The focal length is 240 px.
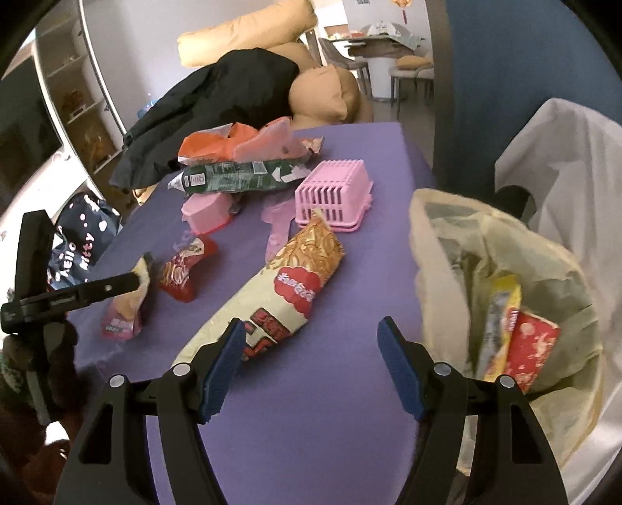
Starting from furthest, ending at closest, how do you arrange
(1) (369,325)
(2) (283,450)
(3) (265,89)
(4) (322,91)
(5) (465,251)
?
(3) (265,89) > (4) (322,91) > (5) (465,251) > (1) (369,325) > (2) (283,450)

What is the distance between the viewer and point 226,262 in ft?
0.726

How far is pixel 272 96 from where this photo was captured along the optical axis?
54.0 centimetres

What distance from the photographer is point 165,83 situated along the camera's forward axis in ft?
4.815

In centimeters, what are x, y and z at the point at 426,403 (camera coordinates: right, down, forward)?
(3.6, 4.4, 5.9)

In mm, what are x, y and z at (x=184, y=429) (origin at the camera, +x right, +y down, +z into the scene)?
(-33, 44, 45)

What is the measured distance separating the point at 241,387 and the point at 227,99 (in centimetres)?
68.7

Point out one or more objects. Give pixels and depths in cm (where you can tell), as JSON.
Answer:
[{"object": "upturned pink basket", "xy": [334, 194], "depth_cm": 18.8}, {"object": "long noodle snack bag", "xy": [288, 288], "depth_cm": 14.9}, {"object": "green packet", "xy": [240, 178], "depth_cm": 24.4}, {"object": "orange wrapper", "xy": [217, 145]}, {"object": "clear liner", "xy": [551, 269]}, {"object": "white-draped chair", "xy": [563, 162]}]

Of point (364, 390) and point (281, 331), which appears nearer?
point (364, 390)

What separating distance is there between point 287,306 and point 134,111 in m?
2.348

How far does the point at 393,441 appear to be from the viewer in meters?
0.095

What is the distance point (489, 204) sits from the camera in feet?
1.152

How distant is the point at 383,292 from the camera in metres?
0.157

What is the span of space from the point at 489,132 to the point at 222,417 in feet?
1.570

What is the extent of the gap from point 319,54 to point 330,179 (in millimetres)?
3417

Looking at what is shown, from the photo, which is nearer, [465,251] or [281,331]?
[281,331]

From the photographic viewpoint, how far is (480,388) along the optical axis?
0.062m

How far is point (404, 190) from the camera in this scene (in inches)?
8.89
